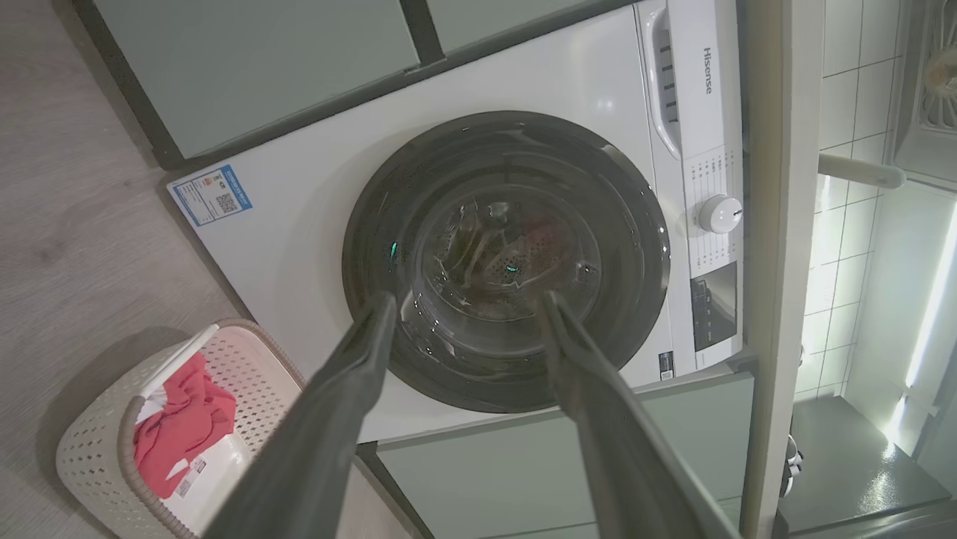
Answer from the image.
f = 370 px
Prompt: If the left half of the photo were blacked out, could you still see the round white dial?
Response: yes

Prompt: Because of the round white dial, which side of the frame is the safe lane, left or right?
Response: left

